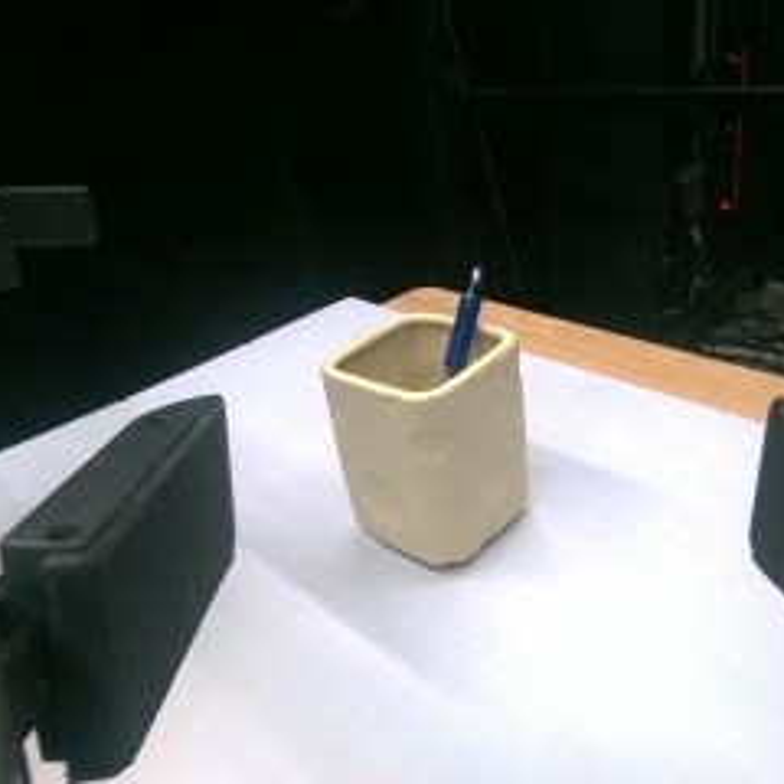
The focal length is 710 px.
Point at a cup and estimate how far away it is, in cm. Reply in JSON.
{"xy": [426, 426], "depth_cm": 32.3}
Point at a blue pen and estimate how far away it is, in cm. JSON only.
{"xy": [458, 328], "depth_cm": 37.0}
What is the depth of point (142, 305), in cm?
111.9
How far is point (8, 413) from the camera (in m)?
0.994
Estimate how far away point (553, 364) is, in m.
0.554
